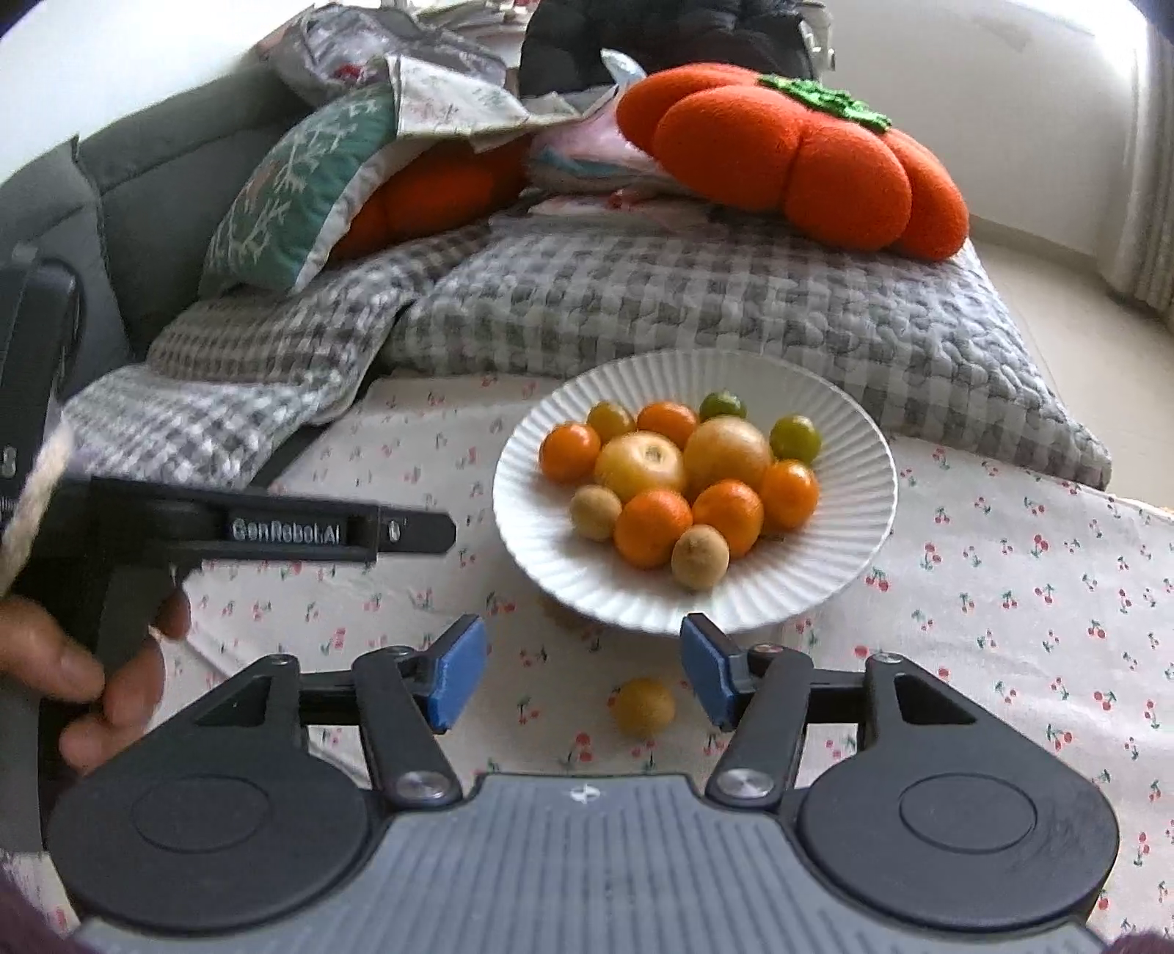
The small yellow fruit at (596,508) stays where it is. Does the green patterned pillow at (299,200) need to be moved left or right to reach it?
Right

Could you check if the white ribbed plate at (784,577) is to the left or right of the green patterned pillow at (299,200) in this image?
Right

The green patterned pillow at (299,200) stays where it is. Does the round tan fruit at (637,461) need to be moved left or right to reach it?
Left

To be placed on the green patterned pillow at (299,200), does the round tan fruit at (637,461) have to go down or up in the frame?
Up

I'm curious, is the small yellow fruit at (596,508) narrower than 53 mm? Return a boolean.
True

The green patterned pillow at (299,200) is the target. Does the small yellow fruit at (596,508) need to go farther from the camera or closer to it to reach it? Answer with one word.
Farther

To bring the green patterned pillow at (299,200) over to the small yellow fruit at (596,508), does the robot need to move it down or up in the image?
Down

